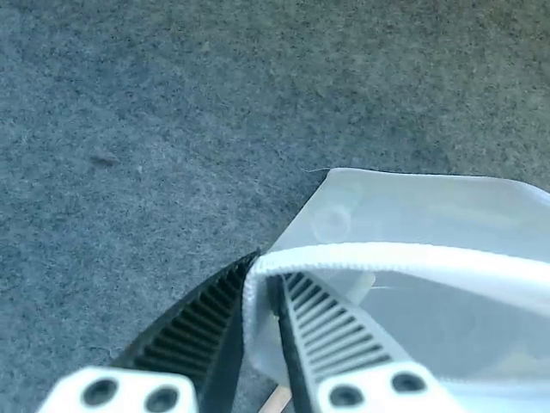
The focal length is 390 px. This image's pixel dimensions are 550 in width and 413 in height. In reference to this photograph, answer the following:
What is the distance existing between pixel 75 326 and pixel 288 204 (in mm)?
176

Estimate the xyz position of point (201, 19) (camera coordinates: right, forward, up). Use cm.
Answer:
(-6.0, 32.2, 15.5)

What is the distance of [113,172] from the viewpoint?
0.295 meters

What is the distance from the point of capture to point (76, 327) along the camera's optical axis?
10.81 inches

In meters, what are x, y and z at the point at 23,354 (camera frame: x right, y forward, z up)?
(-0.175, 0.270, -0.102)

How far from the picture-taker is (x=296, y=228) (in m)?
0.289

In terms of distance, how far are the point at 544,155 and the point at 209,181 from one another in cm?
27.0

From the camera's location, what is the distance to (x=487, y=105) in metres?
0.319

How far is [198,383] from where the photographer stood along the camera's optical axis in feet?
0.262

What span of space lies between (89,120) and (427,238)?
0.268 meters

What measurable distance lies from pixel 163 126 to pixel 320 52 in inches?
5.56

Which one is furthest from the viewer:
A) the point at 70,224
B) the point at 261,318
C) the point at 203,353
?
the point at 70,224

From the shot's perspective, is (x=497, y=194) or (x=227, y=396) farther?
(x=497, y=194)

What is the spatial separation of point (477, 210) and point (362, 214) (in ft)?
0.280

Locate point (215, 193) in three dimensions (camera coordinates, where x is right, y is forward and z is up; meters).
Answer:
(-0.045, 0.296, 0.011)

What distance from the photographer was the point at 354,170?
0.995 ft

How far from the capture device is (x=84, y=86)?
306 millimetres

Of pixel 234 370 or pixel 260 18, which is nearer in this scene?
pixel 234 370

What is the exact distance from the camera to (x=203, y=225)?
0.955 ft

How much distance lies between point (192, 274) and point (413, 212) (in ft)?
0.550

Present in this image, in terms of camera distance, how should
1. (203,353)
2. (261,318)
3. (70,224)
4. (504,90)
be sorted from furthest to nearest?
(504,90)
(70,224)
(261,318)
(203,353)

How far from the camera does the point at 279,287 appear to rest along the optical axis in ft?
0.384

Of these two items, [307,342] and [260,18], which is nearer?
[307,342]
